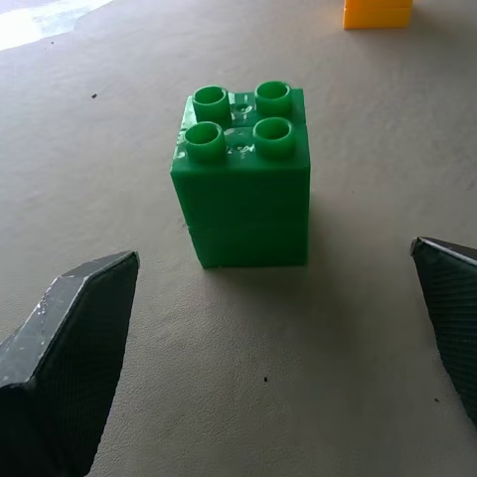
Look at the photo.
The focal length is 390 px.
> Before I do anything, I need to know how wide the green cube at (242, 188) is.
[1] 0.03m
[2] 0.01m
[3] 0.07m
[1]
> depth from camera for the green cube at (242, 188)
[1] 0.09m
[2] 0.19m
[1]
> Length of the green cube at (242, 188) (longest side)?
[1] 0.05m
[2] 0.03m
[1]
